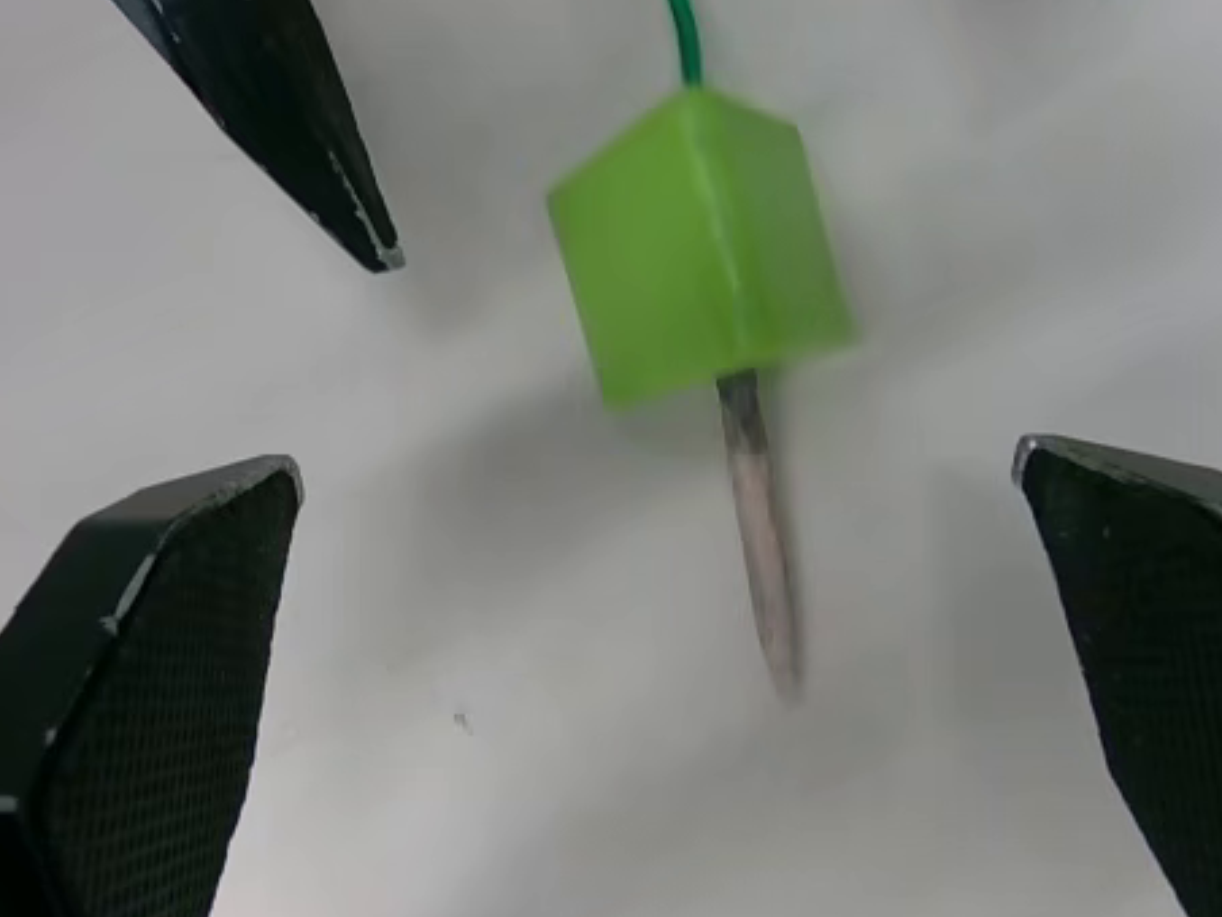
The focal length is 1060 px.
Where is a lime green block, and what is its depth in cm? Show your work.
Location: (696, 247)
Opposite edges: (657, 109), (729, 373)
Span in pixels = sqrt((729 - 657)^2 + (373 - 109)^2) = 274 px
True span ≈ 3.2 cm
Distance = focal length * true span / span in pixels = 1060 * 3.2 / 274 = 12.4 cm
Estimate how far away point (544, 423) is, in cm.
13.3
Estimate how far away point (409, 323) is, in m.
0.135
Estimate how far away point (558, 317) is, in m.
0.133
